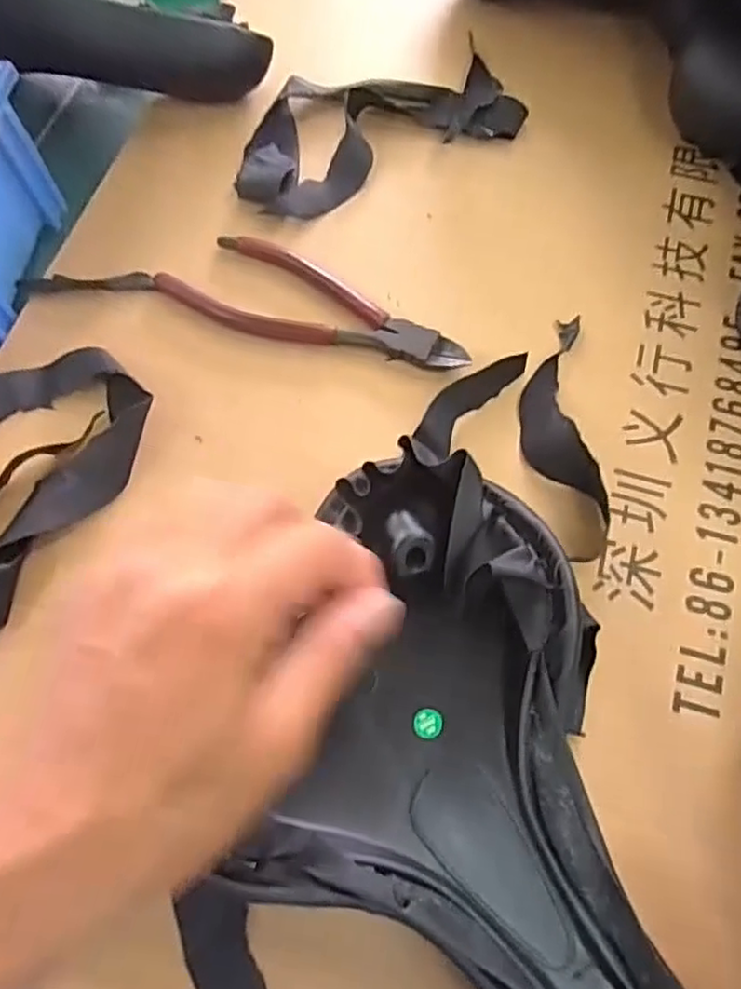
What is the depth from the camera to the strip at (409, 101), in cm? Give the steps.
Edge pixels: (234, 190), (500, 83)
True size across the line of sight ≈ 17.1 cm
Size in the image = √((500 - 234)² + (190 - 83)²) = 287 px
Focal length ≈ 670 px
Depth = focal length · true size / size in the image = 670 · 17.1 / 287 = 39.9 cm
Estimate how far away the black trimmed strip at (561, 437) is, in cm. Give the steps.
Edge pixels: (564, 323), (600, 554)
True size across the line of sight ≈ 11.5 cm
Size in the image = √((600 - 564)² + (554 - 323)²) = 234 px
Depth = focal length · true size / size in the image = 670 · 11.5 / 234 = 32.9 cm
